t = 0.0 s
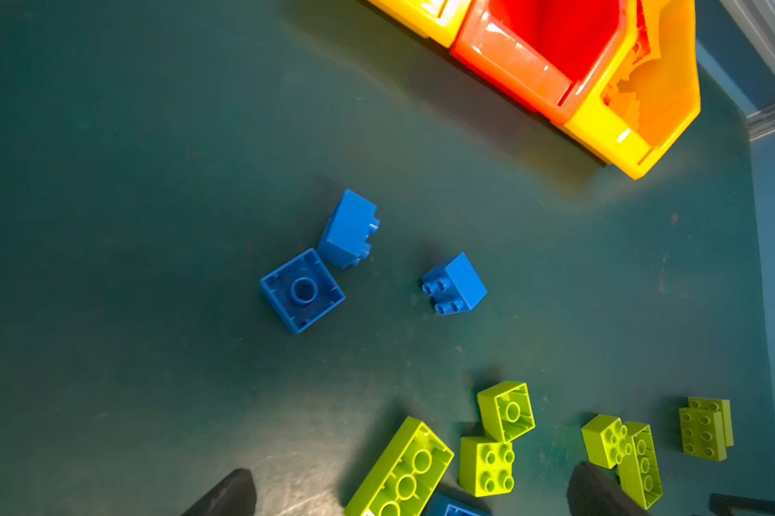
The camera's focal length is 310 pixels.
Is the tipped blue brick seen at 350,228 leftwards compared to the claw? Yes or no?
yes
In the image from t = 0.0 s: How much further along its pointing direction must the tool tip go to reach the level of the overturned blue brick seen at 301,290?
9.1 cm
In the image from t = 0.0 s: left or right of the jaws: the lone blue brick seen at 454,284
right
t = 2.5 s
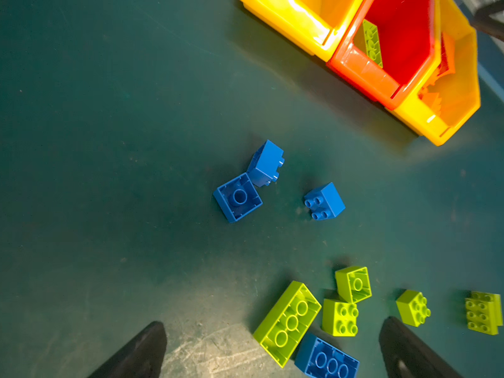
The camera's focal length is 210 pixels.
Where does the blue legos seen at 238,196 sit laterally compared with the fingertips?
left: 2.8 cm
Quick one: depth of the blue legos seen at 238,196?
19.7 cm
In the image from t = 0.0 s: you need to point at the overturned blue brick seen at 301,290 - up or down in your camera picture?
up
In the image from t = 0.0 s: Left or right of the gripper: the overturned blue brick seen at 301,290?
left
